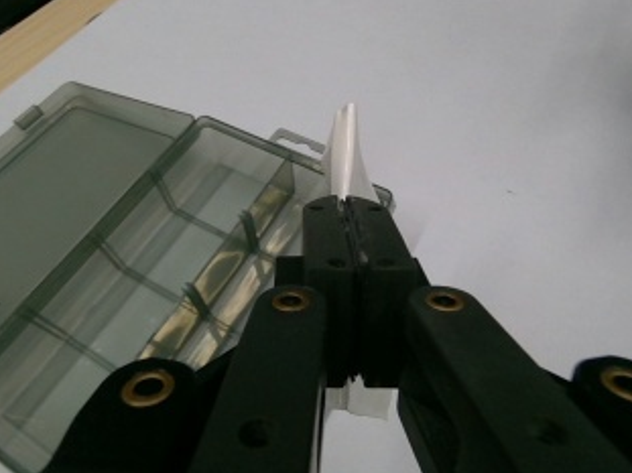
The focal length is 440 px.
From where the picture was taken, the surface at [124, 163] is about 12 in away.
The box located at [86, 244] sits 9 in from the camera.
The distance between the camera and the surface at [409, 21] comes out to 15 in.
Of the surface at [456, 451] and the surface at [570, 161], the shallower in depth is the surface at [456, 451].
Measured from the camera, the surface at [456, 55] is 14 in away.
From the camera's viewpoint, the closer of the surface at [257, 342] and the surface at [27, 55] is the surface at [257, 342].
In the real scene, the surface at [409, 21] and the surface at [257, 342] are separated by 15 in, point to point.
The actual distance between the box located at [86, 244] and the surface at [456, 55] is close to 12 in.
